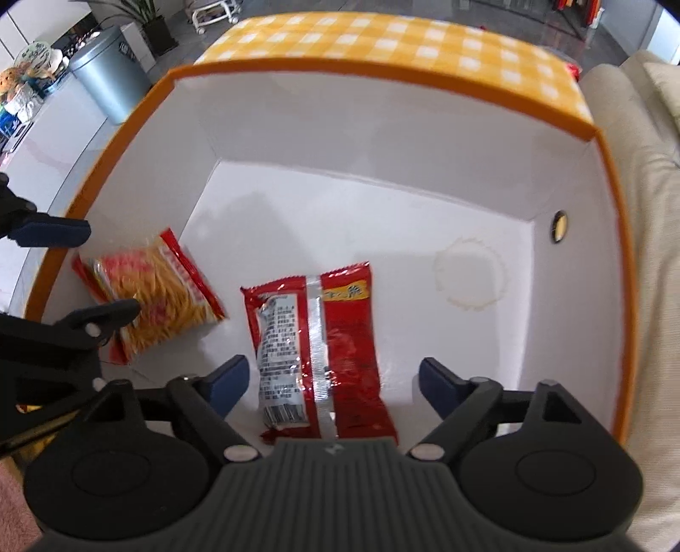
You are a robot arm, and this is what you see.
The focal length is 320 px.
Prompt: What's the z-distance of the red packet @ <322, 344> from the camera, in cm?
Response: 18.2 centimetres

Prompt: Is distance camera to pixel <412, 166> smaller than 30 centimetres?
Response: yes

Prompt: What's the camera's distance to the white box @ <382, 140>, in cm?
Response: 19.6 centimetres

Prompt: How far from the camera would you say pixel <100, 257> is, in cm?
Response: 17.0 centimetres

